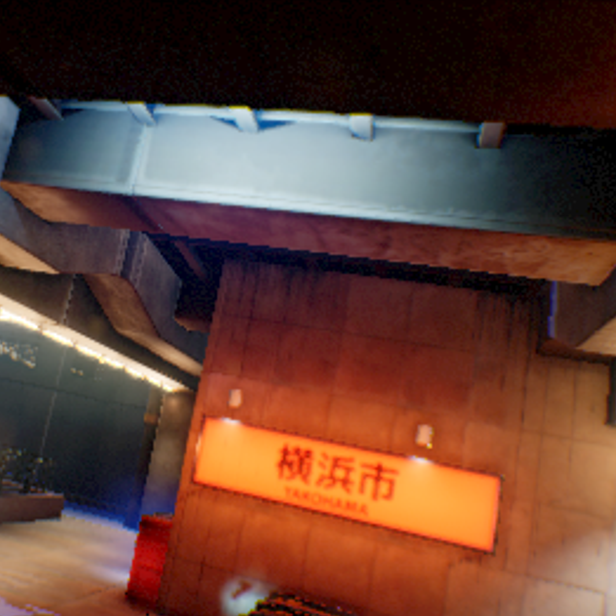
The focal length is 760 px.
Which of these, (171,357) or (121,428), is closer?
(171,357)

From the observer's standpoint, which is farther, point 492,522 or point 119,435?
point 119,435

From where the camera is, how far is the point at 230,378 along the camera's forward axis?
1901cm

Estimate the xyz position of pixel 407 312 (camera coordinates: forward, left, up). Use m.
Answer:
(18.96, -2.18, -0.07)

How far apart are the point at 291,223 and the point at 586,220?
409cm

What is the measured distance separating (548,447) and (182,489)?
826 cm

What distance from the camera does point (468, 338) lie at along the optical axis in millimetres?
18682

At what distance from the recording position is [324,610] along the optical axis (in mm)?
17205

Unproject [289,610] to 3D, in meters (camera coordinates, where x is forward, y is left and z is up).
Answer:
(15.58, 0.50, -5.98)

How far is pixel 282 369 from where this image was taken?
18948mm

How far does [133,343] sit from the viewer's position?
78.6 ft

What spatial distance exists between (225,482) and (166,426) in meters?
14.8

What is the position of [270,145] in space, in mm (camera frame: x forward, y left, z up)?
(11965, 655, 2586)

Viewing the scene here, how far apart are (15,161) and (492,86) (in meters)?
8.43

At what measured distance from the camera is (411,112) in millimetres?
8092

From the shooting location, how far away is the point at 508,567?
17.5 m

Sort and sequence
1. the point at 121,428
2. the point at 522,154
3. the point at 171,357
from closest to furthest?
1. the point at 522,154
2. the point at 171,357
3. the point at 121,428

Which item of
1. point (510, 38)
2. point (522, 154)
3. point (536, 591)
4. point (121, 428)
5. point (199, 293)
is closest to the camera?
point (510, 38)

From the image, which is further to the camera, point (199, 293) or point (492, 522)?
point (199, 293)

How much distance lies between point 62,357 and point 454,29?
42659 mm

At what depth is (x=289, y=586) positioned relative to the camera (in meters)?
17.8

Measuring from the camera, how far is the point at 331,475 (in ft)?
59.4

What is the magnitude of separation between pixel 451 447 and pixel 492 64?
487 inches
